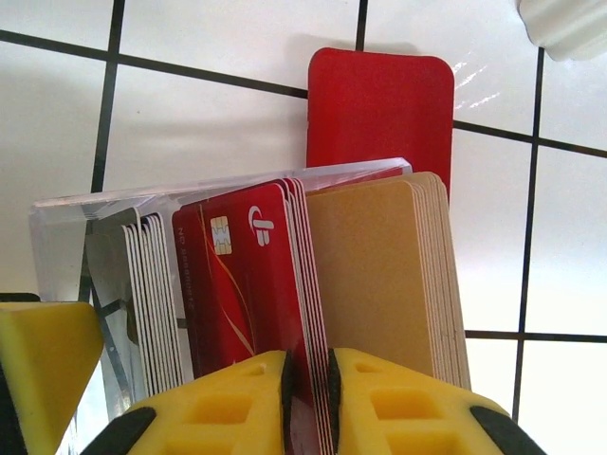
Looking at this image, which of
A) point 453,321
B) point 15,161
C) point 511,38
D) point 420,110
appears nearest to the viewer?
point 453,321

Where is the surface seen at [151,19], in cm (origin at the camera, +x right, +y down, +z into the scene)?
(-6.0, -8.3, 14.6)

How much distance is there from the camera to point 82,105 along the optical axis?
0.140 meters

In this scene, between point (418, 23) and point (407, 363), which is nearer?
point (407, 363)

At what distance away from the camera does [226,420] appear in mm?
73

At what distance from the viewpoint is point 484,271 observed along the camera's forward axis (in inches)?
7.18

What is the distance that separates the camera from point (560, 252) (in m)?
0.194

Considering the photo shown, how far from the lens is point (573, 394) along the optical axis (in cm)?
19.5

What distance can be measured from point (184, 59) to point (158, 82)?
14 millimetres

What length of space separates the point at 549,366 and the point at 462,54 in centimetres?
16.4

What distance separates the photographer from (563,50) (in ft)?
0.619

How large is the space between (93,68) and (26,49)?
2.3 cm

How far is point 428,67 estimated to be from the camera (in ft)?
0.520

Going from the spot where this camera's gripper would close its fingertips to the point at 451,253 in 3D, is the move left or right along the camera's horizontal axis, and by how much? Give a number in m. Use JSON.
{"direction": "right", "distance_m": 0.033}

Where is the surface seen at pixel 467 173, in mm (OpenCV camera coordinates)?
(79, -28, 180)

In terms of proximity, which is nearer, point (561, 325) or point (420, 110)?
point (420, 110)

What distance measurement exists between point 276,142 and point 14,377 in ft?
0.382

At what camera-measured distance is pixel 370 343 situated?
3.83 inches

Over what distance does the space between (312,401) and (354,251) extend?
38 mm

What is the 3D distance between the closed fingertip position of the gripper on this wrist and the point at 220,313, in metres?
0.027

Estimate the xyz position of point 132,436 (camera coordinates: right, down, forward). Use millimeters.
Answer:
(-26, 32, 57)

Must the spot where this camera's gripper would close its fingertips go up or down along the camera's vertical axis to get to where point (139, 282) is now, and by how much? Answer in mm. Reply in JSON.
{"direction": "up", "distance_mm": 22}

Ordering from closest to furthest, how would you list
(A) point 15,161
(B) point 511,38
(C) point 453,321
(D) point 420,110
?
(C) point 453,321 → (A) point 15,161 → (D) point 420,110 → (B) point 511,38

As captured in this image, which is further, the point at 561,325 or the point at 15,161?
the point at 561,325

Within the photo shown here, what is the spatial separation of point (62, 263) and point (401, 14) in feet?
0.589

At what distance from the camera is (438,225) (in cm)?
8.8

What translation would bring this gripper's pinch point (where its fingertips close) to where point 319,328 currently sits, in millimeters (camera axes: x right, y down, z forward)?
(2, -12, -6)
